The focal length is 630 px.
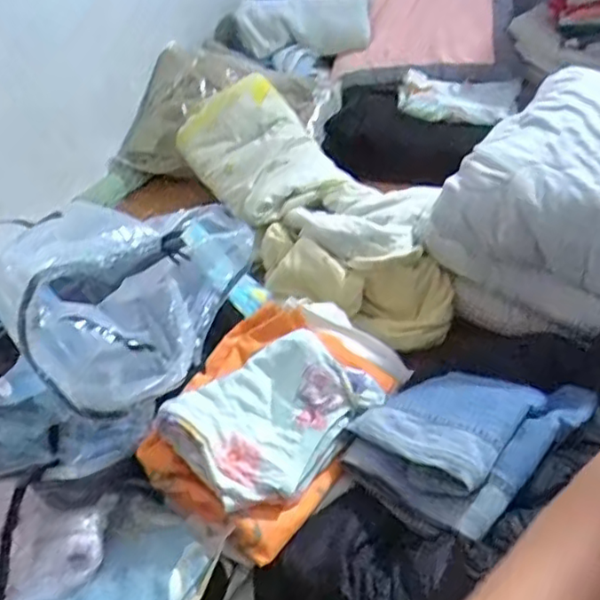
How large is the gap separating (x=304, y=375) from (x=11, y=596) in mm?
366

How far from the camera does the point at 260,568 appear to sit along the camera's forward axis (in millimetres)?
627

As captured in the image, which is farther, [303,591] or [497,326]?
[497,326]

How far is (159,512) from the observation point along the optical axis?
68.1 cm

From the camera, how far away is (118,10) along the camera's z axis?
134.7 centimetres

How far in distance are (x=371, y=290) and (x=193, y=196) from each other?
2.069 ft

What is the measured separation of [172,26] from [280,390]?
1.056 meters

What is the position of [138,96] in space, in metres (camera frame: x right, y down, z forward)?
(-0.365, -0.461, 1.424)

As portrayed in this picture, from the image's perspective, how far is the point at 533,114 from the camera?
36.09 inches

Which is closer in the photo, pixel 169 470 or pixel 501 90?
pixel 169 470

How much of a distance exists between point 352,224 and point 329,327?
192mm

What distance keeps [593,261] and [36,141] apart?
1.040m

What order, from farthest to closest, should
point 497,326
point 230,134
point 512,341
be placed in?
1. point 230,134
2. point 497,326
3. point 512,341

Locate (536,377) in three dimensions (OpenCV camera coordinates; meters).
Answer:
(0.321, 0.105, 0.853)

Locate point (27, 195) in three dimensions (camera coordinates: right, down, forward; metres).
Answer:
(-0.544, -0.208, 1.255)

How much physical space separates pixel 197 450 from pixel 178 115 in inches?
37.43

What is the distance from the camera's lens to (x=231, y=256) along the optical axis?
75.6 centimetres

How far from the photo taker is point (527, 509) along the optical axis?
2.032ft

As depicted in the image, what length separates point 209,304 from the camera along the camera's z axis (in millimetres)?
711

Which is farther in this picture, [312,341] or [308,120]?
[308,120]

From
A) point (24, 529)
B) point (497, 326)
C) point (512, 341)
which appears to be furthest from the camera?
point (497, 326)

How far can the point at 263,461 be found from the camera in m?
0.659

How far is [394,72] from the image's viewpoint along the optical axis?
135.7cm
